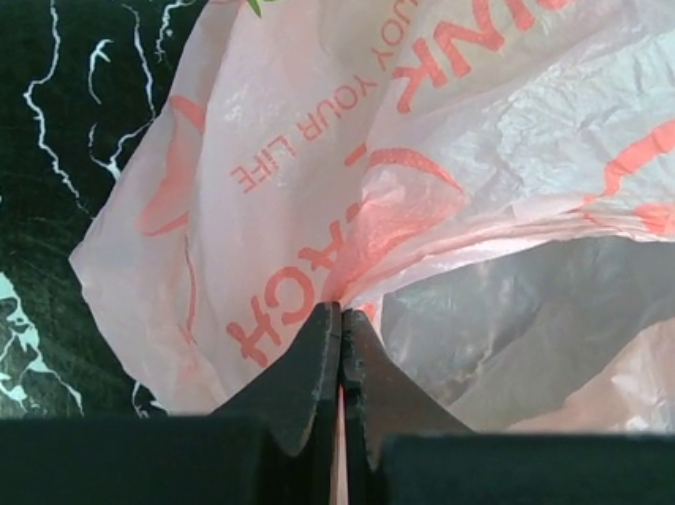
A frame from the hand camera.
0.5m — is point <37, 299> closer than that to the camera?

Yes.

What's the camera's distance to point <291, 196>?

Point <291, 196> has a depth from the camera of 0.174m.

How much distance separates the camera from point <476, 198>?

The picture puts point <476, 198> at a depth of 0.155m.

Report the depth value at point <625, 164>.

The picture puts point <625, 164> at a depth of 0.163m.

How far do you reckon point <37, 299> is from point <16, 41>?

The estimated distance from point <16, 41> to point <37, 299> is 0.102m.

